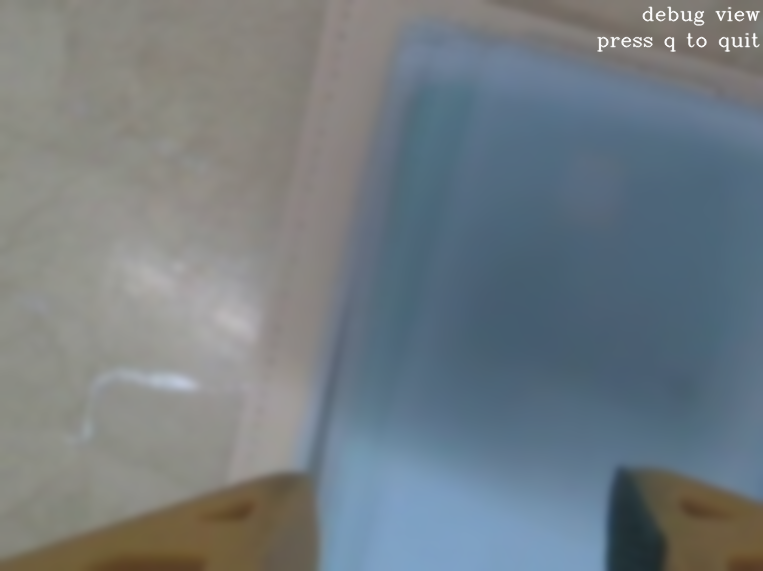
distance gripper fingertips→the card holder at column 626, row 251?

My estimate: 4.6 centimetres.

